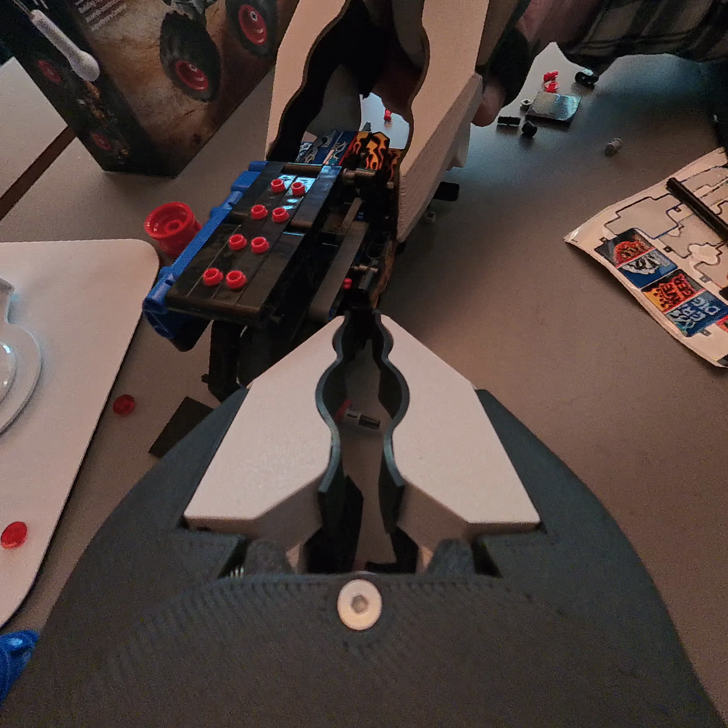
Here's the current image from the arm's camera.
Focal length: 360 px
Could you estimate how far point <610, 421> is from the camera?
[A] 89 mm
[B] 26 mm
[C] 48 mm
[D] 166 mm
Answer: D
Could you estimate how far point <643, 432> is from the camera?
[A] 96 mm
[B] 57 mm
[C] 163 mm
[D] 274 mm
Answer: C
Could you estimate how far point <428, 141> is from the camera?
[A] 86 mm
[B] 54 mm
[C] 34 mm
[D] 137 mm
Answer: D
